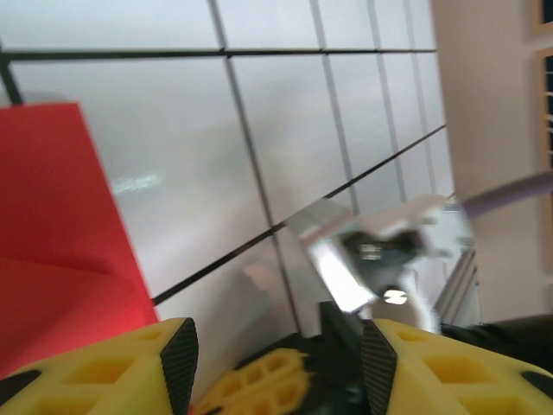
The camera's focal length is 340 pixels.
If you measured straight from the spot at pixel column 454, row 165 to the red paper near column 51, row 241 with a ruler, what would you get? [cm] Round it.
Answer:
57 centimeters
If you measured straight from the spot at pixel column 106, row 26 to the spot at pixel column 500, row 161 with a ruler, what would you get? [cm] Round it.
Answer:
56 centimeters
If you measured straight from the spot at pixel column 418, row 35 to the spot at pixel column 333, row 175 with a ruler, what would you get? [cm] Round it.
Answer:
27 centimeters
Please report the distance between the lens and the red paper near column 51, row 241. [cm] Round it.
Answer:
12 centimeters
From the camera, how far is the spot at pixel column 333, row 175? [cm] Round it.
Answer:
25 centimeters
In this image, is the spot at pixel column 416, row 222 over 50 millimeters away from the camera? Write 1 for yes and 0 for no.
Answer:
1
